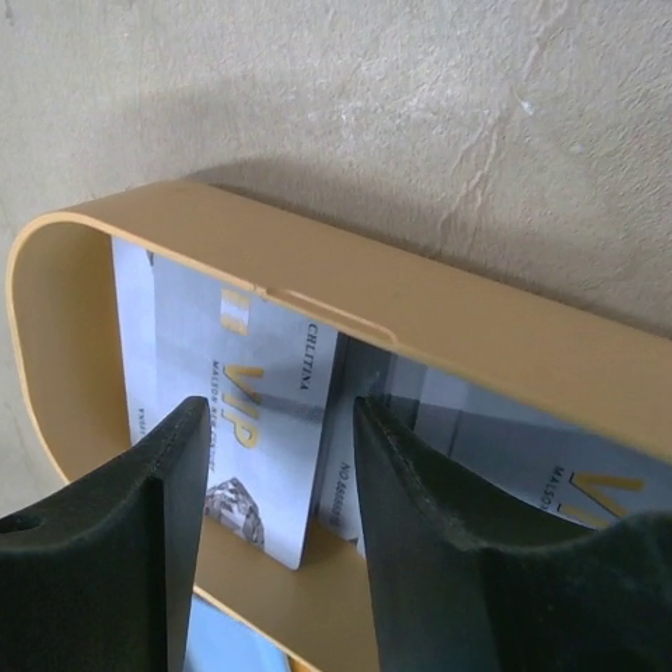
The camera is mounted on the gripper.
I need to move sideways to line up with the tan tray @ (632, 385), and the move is 5.4 centimeters to the right.
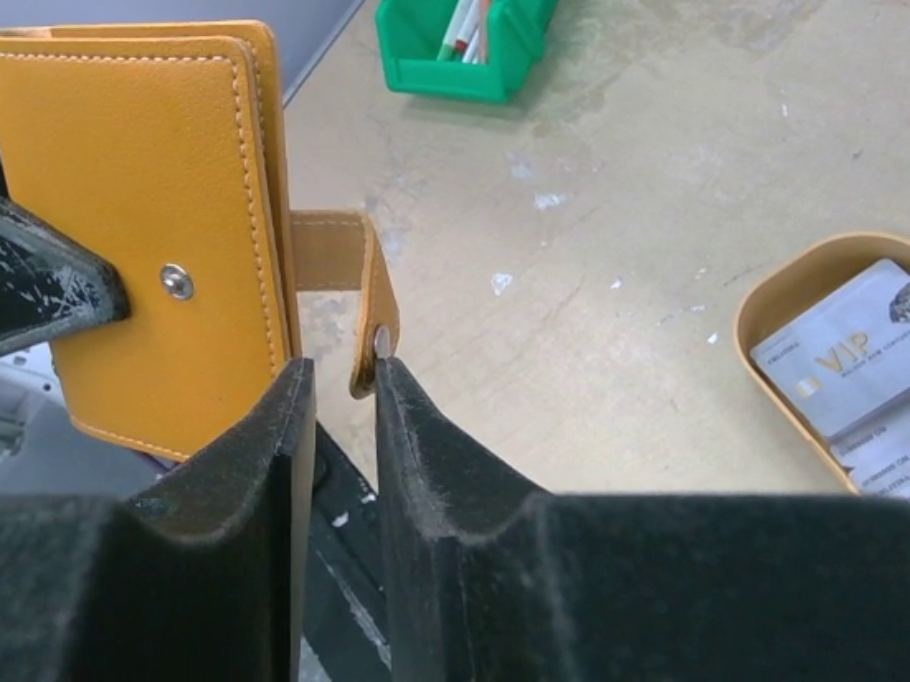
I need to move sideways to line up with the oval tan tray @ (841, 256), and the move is 26.7 centimeters to the right.
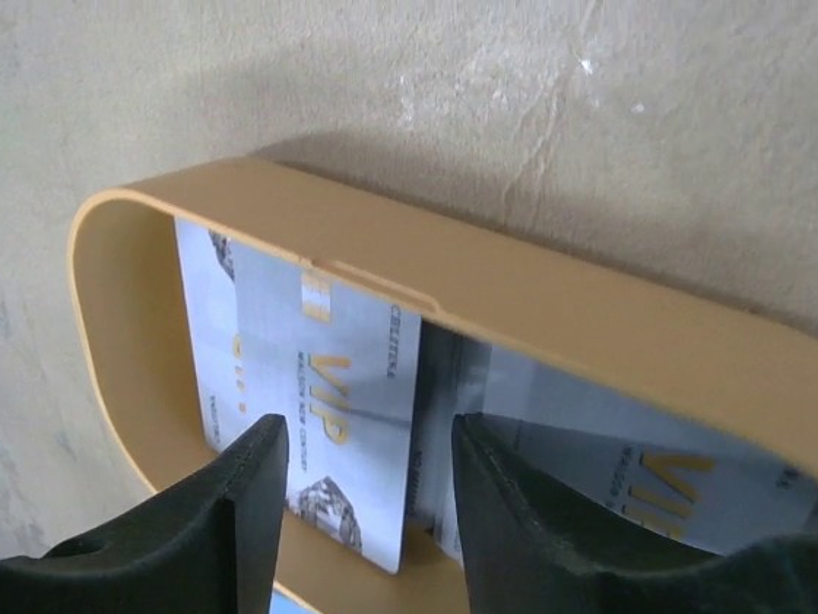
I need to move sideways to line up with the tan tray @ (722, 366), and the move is 5.0 centimeters to the right.
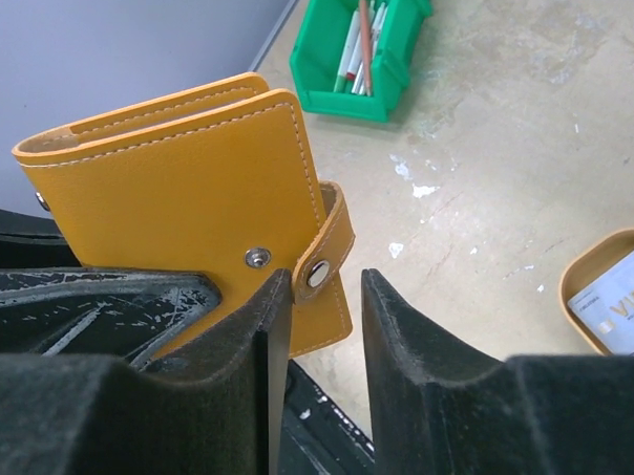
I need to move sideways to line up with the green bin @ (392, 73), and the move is 6.8 centimeters to the right.
